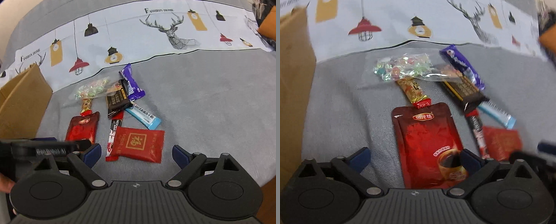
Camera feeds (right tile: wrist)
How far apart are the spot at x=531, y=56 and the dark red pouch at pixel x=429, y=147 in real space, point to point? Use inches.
27.0 inches
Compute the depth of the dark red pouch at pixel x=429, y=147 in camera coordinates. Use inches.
6.0 inches
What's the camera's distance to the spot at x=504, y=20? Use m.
0.451 meters
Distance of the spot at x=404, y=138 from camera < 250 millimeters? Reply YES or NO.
YES
